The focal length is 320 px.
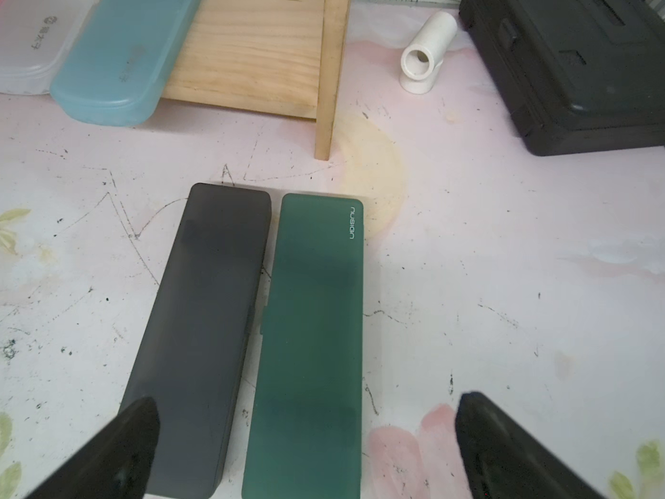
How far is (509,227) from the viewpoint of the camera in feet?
0.99

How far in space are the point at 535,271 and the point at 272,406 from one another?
0.777 ft

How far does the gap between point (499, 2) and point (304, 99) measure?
0.25 metres

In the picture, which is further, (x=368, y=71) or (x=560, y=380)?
(x=368, y=71)

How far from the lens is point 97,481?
71 mm

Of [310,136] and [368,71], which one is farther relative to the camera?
[368,71]

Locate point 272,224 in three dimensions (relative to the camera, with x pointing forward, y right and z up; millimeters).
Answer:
(280, -54, 21)

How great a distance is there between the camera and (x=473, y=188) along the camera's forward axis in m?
0.32

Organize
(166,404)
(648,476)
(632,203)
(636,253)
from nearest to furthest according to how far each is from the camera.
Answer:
(166,404) < (648,476) < (636,253) < (632,203)

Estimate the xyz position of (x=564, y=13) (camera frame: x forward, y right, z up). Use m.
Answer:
(0.327, 0.229, 0.219)

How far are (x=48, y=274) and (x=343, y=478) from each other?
263 millimetres

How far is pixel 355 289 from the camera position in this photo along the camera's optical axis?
23.8 centimetres

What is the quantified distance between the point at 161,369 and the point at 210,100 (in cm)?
19.8

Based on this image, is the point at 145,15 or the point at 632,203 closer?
the point at 145,15

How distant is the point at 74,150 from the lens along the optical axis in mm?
289

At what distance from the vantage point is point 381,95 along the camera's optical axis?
35.4 centimetres

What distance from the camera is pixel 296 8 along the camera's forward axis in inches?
11.61

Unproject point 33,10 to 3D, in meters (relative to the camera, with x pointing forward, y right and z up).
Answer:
(0.237, -0.252, 0.187)

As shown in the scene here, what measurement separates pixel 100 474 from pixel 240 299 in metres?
0.16

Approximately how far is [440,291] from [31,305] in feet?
1.07

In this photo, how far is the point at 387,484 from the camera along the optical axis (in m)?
0.22

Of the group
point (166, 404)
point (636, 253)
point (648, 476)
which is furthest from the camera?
point (636, 253)

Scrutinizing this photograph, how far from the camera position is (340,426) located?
0.20m
